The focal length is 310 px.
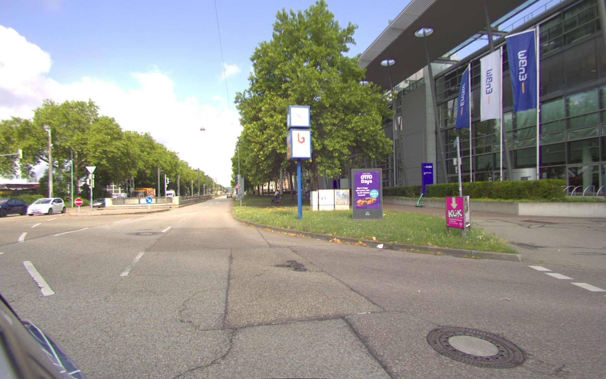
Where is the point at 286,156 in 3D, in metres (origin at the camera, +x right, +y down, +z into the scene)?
(-0.92, -2.42, 24.59)

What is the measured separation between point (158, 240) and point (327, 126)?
821 cm

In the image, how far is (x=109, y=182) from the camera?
204ft

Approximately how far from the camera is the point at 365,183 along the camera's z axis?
69.8 metres

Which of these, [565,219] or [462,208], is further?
[462,208]

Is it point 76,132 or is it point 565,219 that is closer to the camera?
point 565,219

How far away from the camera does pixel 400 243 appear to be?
29.6 ft

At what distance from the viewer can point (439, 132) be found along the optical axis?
4269 centimetres

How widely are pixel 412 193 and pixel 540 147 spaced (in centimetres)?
2463

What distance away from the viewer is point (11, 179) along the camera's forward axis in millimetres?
42863

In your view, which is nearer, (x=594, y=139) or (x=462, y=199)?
(x=462, y=199)

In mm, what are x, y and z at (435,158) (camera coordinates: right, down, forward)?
(18715, -3934, 42954)

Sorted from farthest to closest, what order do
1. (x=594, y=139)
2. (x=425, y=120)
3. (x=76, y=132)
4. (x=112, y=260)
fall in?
(x=76, y=132)
(x=425, y=120)
(x=594, y=139)
(x=112, y=260)

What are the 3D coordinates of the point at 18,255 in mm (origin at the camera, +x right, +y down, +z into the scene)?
(-6801, 1584, 7646)

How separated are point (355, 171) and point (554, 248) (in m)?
17.0

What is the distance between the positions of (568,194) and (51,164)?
5665cm

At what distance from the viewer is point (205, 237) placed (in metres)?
11.3

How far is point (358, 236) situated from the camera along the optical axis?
1002 cm

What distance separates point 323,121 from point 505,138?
3740 cm

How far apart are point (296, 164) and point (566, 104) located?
19.2 metres

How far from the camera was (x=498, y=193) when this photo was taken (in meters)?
20.1

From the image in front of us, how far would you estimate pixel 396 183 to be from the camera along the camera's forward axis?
13.7 meters

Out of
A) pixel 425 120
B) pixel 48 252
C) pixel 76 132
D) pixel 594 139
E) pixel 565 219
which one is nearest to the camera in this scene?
pixel 48 252
